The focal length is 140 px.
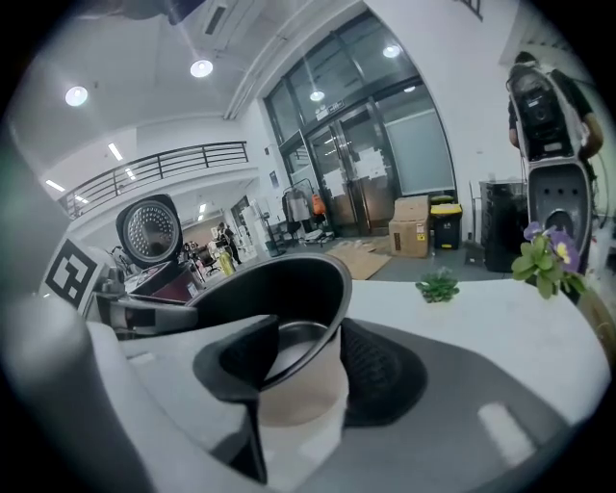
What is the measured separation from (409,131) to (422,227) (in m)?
1.593

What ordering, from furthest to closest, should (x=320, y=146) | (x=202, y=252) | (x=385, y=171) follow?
(x=202, y=252), (x=320, y=146), (x=385, y=171)

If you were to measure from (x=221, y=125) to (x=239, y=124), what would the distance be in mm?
604

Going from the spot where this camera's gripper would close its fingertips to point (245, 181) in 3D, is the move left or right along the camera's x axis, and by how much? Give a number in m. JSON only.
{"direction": "left", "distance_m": 2.045}

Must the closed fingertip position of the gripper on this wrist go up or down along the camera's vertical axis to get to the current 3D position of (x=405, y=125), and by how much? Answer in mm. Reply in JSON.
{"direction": "up", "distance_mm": 1935}

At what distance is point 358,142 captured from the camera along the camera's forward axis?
7.234 feet

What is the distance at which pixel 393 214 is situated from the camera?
93.47 inches

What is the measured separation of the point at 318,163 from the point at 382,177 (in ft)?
4.849

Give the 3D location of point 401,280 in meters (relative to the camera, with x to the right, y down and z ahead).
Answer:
(0.947, 0.349, 1.336)

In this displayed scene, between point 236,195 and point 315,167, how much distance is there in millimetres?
3910

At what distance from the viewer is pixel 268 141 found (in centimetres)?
323.6

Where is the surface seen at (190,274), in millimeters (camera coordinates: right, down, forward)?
(-329, 77, 328)

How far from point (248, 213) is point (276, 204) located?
128.7 centimetres

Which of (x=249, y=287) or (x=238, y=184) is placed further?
(x=238, y=184)

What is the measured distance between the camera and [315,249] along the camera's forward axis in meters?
3.107

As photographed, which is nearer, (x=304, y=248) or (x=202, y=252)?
(x=304, y=248)

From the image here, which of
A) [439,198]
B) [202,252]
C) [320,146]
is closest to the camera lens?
[439,198]

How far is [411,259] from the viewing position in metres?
1.597

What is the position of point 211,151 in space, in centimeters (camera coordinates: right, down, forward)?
(-280.9, -270.8, 320.7)

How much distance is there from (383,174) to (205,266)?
624.7 cm

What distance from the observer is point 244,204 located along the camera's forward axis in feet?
18.903

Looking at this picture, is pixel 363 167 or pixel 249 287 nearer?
pixel 249 287

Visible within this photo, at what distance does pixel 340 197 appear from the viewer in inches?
117.36

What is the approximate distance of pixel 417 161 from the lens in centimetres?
176.1

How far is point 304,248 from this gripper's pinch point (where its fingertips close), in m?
3.298

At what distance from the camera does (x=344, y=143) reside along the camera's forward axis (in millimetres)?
2385

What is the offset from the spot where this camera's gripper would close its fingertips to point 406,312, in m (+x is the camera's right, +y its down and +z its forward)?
(0.203, 0.080, 0.142)
